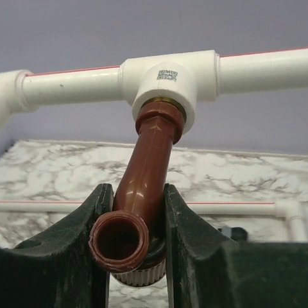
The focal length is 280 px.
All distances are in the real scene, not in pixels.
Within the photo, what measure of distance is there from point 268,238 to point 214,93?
413 mm

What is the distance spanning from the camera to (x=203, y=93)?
0.173m

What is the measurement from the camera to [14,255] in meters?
0.033

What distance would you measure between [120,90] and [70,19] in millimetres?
497

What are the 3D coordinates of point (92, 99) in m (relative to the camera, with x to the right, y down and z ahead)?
(-0.044, -0.038, 0.195)

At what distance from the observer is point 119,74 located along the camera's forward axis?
0.185 metres

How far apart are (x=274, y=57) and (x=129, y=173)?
0.369 feet

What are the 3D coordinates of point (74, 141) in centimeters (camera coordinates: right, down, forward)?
(-24.6, -3.9, 85.7)

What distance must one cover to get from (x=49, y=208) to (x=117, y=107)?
0.986 ft

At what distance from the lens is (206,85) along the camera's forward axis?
0.170 meters

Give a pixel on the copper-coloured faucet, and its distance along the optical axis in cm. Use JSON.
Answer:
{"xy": [147, 167], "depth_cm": 12.6}

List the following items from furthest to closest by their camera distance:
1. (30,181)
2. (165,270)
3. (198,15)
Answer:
(30,181), (198,15), (165,270)

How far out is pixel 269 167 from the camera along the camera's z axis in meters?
0.630

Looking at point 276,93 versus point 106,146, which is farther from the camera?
point 106,146

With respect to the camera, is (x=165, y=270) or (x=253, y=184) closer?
(x=165, y=270)

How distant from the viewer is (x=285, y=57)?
6.45 inches

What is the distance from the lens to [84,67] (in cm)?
66.3

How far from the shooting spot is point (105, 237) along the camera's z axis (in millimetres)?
79
